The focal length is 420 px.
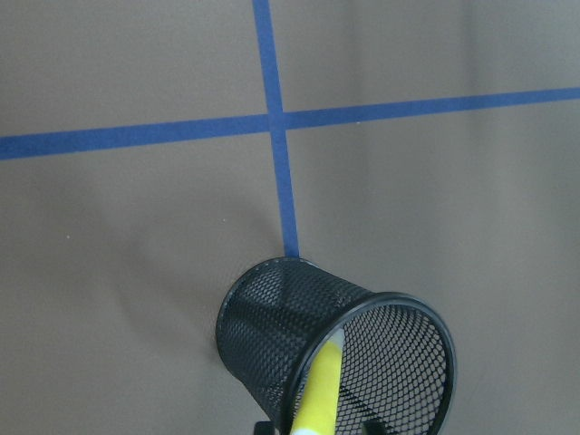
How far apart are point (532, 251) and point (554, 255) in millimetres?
34

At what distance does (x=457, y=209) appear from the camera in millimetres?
321

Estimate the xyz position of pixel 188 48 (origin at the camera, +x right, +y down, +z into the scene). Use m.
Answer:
(-0.053, -0.089, 0.218)

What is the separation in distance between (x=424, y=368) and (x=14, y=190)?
8.50 inches

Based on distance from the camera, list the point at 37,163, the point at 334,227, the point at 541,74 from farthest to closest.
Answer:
the point at 541,74
the point at 334,227
the point at 37,163

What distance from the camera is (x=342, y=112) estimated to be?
26.5 centimetres

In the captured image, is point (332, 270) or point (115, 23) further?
point (332, 270)

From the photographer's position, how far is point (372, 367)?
24.4cm

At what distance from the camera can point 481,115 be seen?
0.320 meters

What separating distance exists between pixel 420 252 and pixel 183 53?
208 mm

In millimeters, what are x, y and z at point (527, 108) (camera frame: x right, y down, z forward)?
(195, -91, 344)

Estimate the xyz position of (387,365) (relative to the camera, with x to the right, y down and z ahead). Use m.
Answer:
(0.054, 0.082, 0.235)

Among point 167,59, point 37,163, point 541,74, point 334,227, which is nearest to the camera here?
point 37,163

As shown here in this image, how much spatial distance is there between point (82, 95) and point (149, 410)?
0.169 meters

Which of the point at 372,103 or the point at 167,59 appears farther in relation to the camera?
the point at 372,103

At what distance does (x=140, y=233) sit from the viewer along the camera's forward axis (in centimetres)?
21.8

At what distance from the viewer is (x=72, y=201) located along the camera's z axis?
20.2 cm

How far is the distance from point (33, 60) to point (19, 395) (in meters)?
0.158

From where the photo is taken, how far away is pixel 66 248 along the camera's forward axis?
0.203m

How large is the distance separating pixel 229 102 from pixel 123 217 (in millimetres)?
83

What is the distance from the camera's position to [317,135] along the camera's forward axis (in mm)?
259

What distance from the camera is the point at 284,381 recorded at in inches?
6.98
